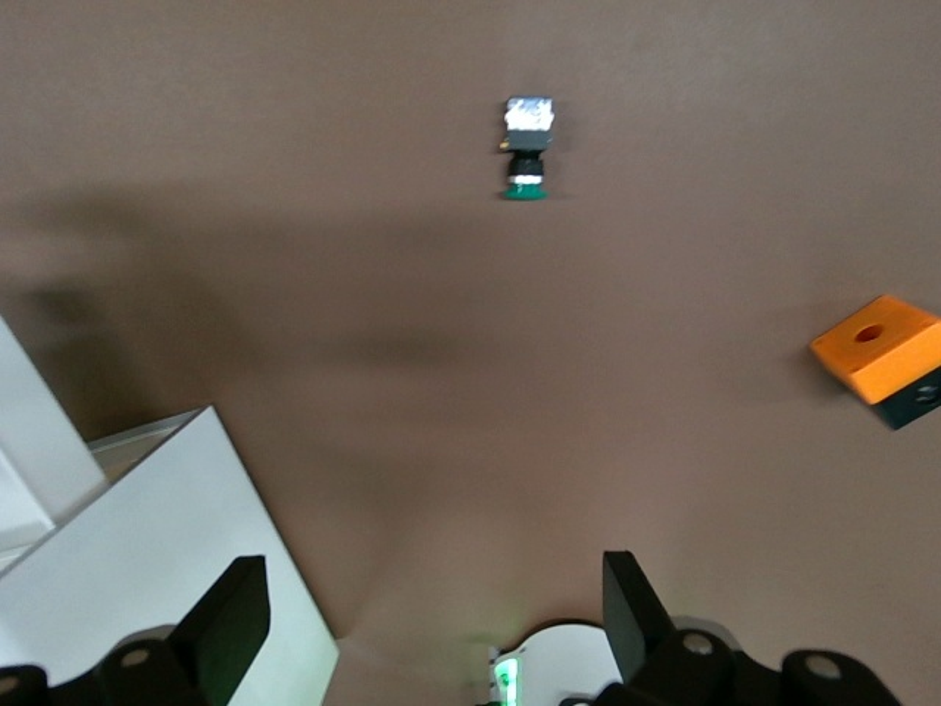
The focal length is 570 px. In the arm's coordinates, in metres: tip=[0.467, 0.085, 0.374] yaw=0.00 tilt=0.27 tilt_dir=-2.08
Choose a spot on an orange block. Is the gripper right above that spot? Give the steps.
Orange block: pixel (887, 346)
Going straight down, the gripper lands at: (513, 277)
Gap right in the image ≈ 0.294 m
Gap up in the image ≈ -0.033 m
Image right, in the arm's axes = (cos(yaw), sin(yaw)) = (cos(0.00), sin(0.00)) = (1.000, 0.000)
Image up, in the arm's axes = (-sin(yaw), cos(yaw)) = (0.000, 1.000)
Move = gap right * image right + gap up * image up = 0.294 * (1.000, 0.000) + (-0.033) * (0.000, 1.000) = (0.294, -0.033) m
Target = tip + move = (0.467, 0.085) + (0.294, -0.033) = (0.761, 0.052) m
Distance to move = sqrt(0.294^2 + (-0.033)^2) = 0.296 m
Lined up (within 0.02 m)? 0.296 >= 0.02, so no
